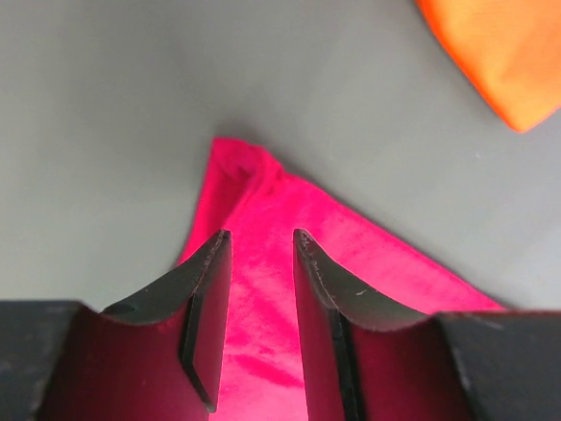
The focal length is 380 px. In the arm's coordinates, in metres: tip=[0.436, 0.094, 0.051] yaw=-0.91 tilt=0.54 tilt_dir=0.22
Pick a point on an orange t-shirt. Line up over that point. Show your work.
Orange t-shirt: pixel (491, 12)
Where the gripper would land: (246, 211)
Error right in the image ≈ 0.094 m
Error up in the image ≈ 0.084 m
Image right, in the arm's axes = (cos(yaw), sin(yaw)) = (cos(-0.91), sin(-0.91)) = (0.614, -0.790)
Image up, in the arm's axes = (-sin(yaw), cos(yaw)) = (0.790, 0.614)
Move = error right × image right + error up × image up = 0.094 × (0.614, -0.790) + 0.084 × (0.790, 0.614) = (0.124, -0.023) m
Target = tip + move = (0.436, 0.094) + (0.124, -0.023) = (0.560, 0.071) m
Distance to move = √(0.124² + (-0.023)²) = 0.126 m
Lined up before the move (within 0.02 m)? 0.126 ≥ 0.02, so no
